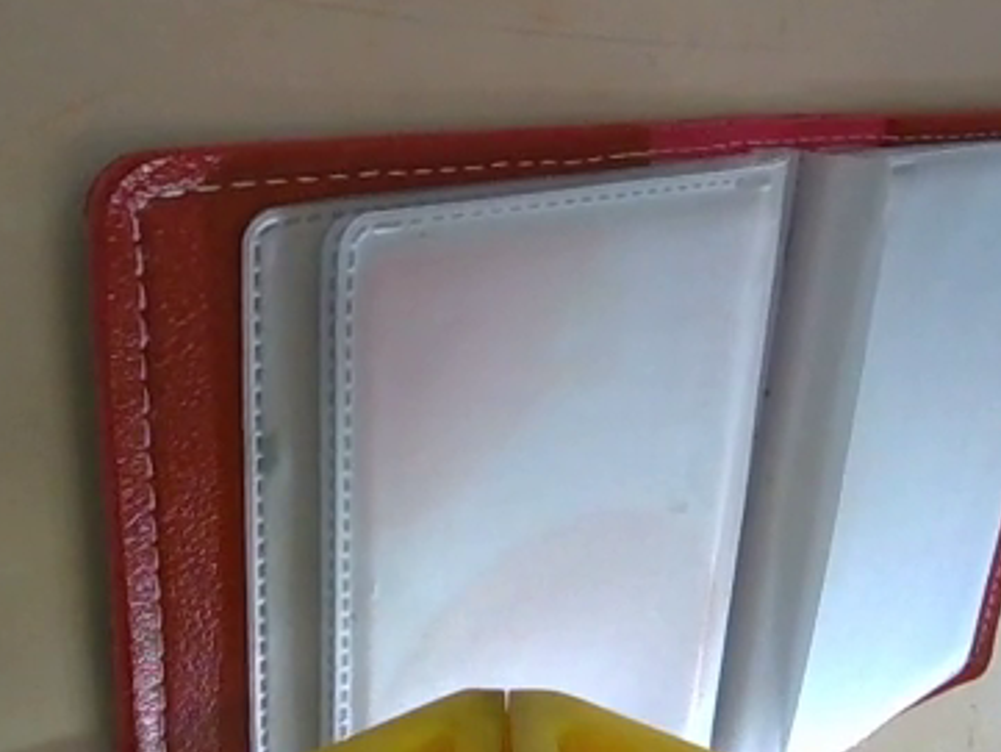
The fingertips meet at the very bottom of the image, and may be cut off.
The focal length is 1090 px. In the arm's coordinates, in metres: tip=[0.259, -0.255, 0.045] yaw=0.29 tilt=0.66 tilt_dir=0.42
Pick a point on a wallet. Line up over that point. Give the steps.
Wallet: pixel (664, 423)
Where the gripper would land: (385, 635)
Offset right in the image ≈ 0.037 m
Offset up in the image ≈ 0.012 m
Image right, in the arm's axes = (cos(yaw), sin(yaw)) = (cos(0.29), sin(0.29)) = (0.958, 0.286)
Image up, in the arm's axes = (-sin(yaw), cos(yaw)) = (-0.286, 0.958)
Move = offset right × image right + offset up × image up = 0.037 × (0.958, 0.286) + 0.012 × (-0.286, 0.958) = (0.032, 0.022) m
Goal = tip + move = (0.259, -0.255) + (0.032, 0.022) = (0.291, -0.233) m
Length of the move = √(0.032² + 0.022²) = 0.039 m
Lined up to begin with (within 0.02 m)? 0.039 ≥ 0.02, so no
